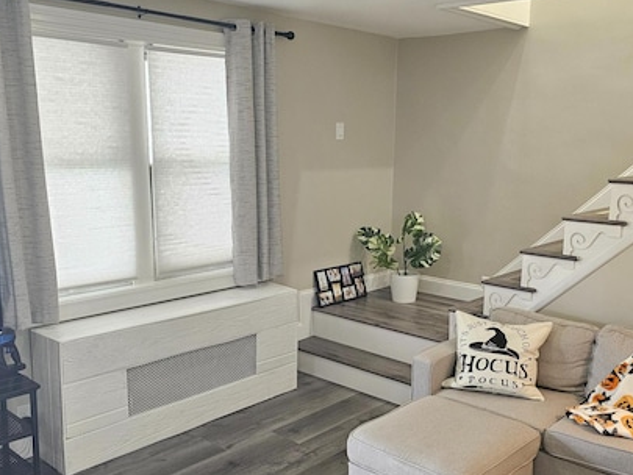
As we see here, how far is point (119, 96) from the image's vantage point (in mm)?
3679

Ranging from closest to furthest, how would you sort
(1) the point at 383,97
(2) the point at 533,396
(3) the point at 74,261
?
(2) the point at 533,396
(3) the point at 74,261
(1) the point at 383,97

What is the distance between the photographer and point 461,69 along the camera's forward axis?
4929 millimetres

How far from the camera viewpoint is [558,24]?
4401 millimetres

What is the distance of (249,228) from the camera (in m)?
4.24

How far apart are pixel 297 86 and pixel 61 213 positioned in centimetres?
183

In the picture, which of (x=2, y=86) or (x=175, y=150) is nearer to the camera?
(x=2, y=86)

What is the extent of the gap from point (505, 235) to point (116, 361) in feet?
9.37

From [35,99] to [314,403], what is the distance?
228 centimetres

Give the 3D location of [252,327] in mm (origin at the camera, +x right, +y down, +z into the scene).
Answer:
(-383, 544, 4072)

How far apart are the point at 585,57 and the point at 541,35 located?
361mm

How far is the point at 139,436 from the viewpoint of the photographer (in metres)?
3.56

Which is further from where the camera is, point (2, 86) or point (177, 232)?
point (177, 232)

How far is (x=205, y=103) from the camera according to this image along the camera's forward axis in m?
4.09

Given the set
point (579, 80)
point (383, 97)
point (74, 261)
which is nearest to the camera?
point (74, 261)

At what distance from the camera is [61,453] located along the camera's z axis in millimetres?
3264

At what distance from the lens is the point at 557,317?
3491 millimetres

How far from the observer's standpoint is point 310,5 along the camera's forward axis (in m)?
4.08

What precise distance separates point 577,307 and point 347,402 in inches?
59.5

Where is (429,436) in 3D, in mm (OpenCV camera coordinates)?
(448, 792, 2623)

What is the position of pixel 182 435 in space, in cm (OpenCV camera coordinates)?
(-74, 109, 372)

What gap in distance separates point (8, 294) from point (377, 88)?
309 cm

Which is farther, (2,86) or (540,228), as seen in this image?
(540,228)
